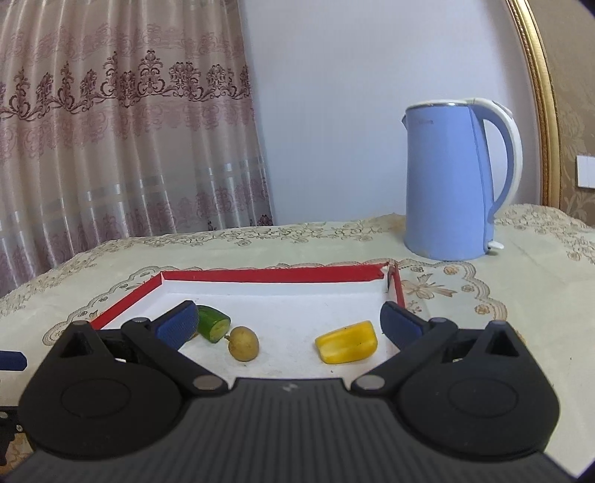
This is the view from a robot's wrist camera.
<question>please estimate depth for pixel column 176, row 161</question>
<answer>1.076 meters</answer>
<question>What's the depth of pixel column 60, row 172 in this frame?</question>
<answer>0.711 meters</answer>
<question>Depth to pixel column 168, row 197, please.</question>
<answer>1.061 meters</answer>
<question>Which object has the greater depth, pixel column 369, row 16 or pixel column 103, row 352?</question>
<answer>pixel column 369, row 16</answer>
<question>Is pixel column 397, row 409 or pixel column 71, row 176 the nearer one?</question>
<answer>pixel column 397, row 409</answer>
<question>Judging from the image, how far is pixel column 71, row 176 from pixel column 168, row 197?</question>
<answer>0.426 meters</answer>
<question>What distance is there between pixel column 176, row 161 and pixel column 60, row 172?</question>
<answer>0.503 meters</answer>
